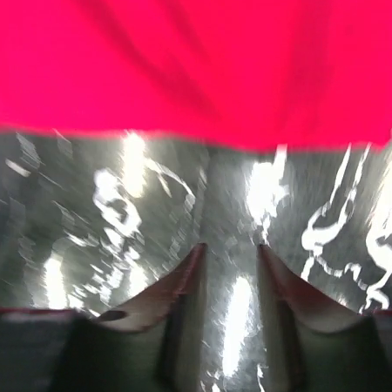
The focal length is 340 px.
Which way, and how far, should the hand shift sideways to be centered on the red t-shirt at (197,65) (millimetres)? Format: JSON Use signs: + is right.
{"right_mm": -17}
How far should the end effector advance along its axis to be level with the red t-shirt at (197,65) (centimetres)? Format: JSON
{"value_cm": 8.0}
